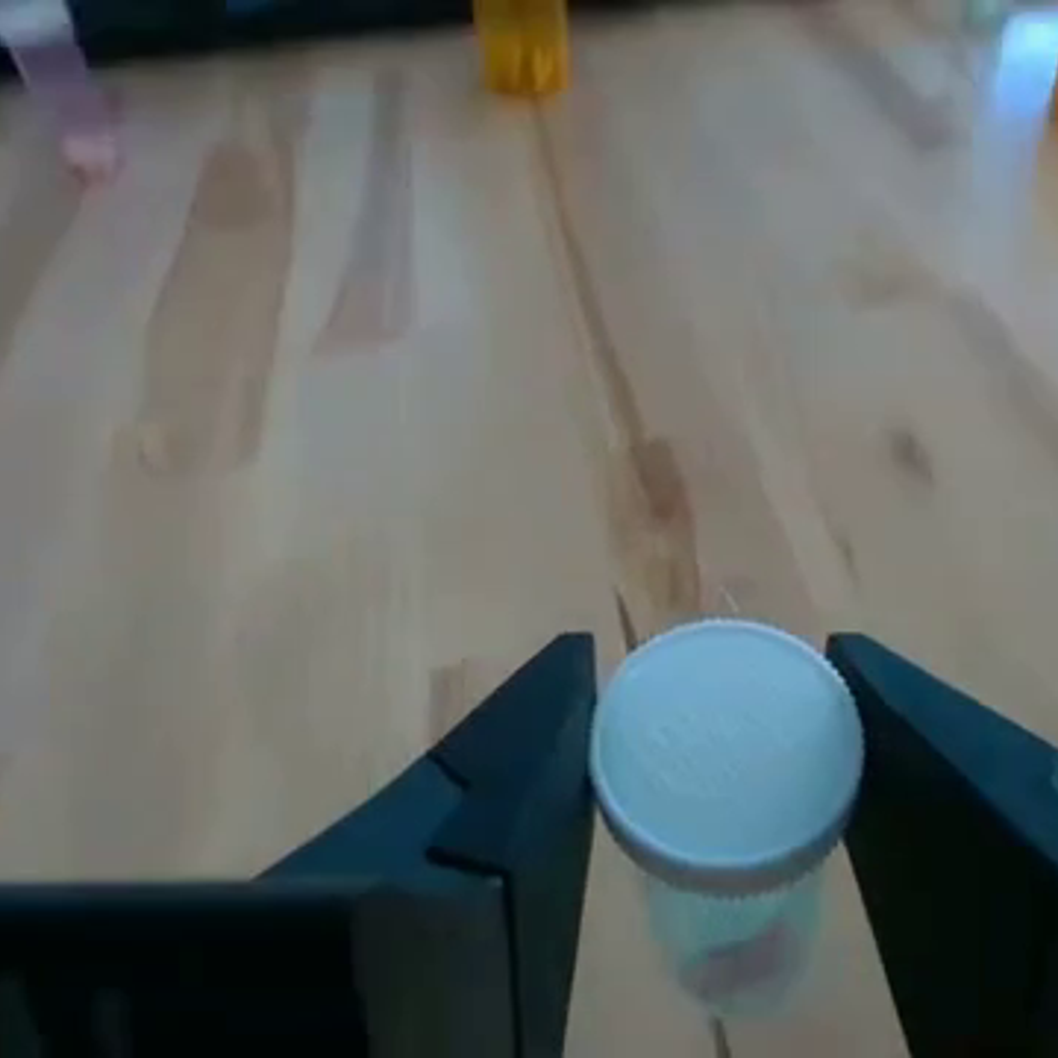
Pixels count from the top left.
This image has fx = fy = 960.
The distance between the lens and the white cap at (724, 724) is 9 cm.
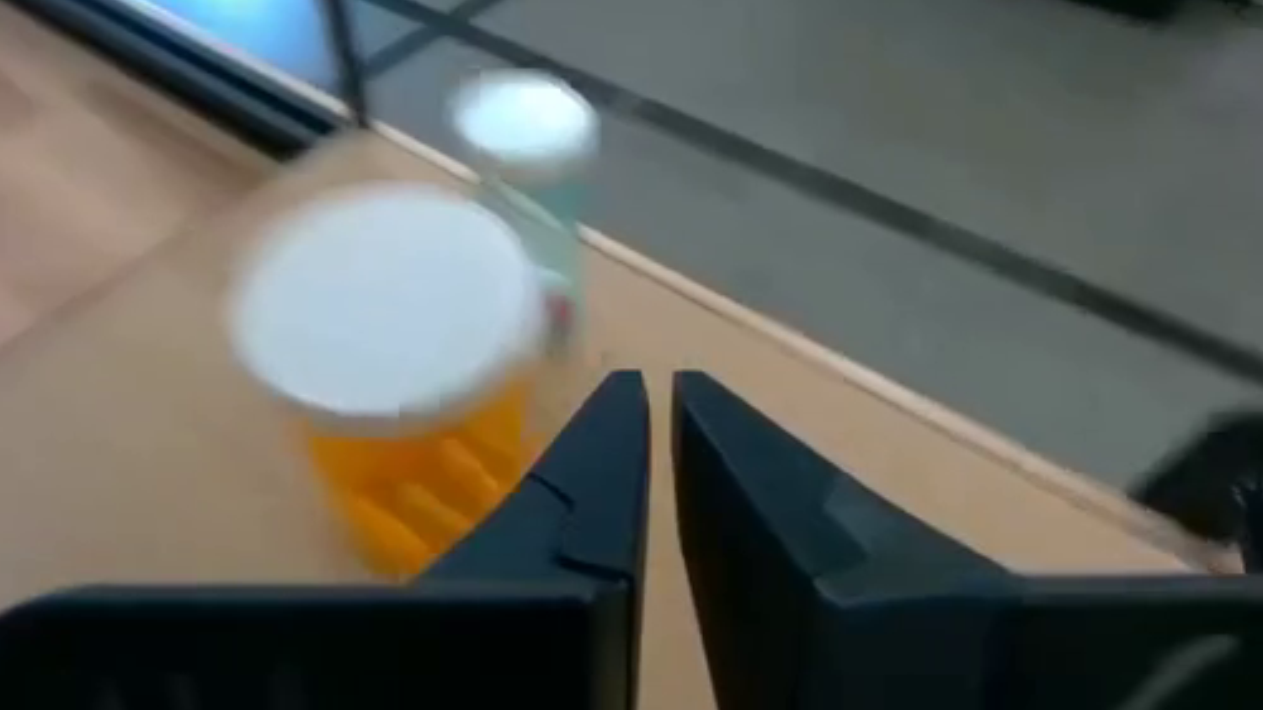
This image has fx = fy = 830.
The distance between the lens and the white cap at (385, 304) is 12 cm.
